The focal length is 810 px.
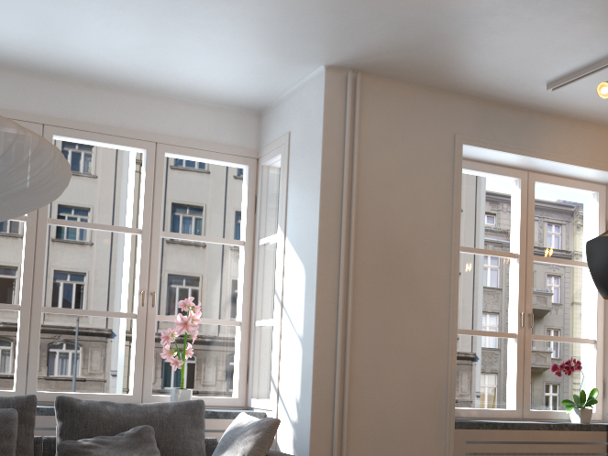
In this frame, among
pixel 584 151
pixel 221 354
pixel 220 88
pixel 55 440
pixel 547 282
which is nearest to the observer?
pixel 55 440

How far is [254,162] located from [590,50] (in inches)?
85.6

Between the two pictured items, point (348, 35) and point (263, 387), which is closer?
point (348, 35)

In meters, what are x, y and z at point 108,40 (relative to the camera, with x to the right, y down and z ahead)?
(-1.05, -1.00, 4.46)

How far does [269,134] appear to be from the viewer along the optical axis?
5.37 meters

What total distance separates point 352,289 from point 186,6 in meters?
1.70

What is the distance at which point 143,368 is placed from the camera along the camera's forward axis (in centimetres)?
494

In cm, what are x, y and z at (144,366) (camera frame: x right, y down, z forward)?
(-99, 86, 494)

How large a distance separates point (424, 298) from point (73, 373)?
5384 cm

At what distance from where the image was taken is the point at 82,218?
188ft

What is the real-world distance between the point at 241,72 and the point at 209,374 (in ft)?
165

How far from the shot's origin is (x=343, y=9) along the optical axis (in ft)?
13.1

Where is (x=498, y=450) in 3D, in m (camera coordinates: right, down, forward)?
(1.18, 1.35, 4.82)

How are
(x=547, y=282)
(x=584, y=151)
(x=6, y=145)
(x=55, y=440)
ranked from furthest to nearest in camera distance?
(x=547, y=282) → (x=584, y=151) → (x=55, y=440) → (x=6, y=145)

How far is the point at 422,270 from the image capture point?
15.7 ft

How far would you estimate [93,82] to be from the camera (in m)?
5.07

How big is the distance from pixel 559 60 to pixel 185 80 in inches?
84.3

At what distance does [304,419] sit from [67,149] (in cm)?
5654

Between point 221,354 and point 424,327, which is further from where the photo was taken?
point 221,354

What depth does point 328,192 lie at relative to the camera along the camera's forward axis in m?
4.59

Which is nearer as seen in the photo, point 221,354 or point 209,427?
point 209,427

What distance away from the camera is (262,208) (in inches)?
727

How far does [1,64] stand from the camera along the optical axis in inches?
191
